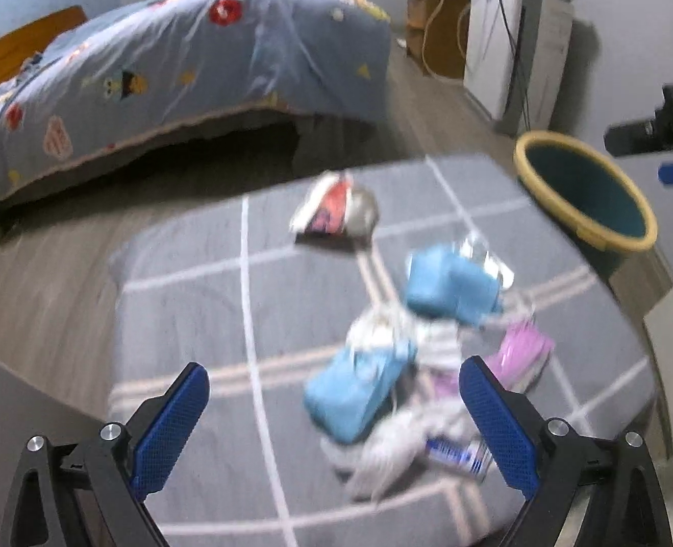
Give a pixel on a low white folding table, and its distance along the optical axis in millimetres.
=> Not in frame
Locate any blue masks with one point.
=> 360,388
